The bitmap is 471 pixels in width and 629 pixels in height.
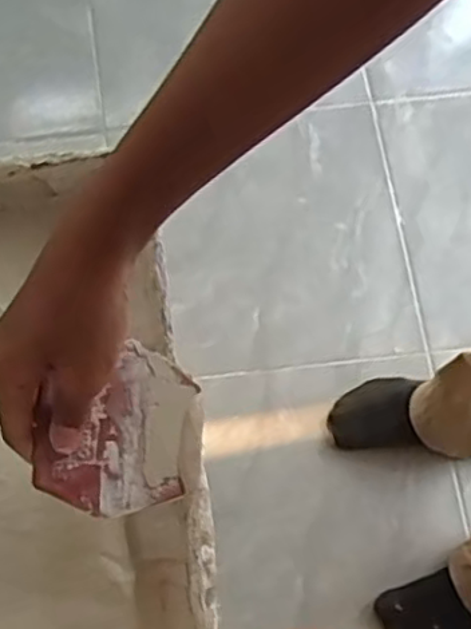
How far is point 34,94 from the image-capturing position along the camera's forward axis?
118.8cm

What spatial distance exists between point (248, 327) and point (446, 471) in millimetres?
322

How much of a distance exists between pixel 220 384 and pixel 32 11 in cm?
67.5

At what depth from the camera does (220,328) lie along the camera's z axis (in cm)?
106.0

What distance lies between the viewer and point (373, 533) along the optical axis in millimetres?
966

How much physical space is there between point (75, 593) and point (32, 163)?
0.930 ft

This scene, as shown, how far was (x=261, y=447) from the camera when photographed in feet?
3.233

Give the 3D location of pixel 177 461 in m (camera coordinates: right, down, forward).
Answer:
(-0.033, 0.086, 0.433)

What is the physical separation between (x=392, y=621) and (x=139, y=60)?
0.894m

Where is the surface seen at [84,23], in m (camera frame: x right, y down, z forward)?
(-0.238, -0.434, 1.251)

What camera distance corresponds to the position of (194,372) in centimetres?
102.4

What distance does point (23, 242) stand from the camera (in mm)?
540

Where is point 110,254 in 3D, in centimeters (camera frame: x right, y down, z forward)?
(-6.1, -2.7, 36.9)

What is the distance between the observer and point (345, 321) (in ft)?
3.568

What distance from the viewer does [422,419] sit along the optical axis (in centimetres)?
99.0

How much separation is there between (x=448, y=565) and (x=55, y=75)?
90.1cm

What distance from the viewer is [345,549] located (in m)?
0.952

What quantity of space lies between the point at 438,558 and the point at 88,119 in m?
0.795
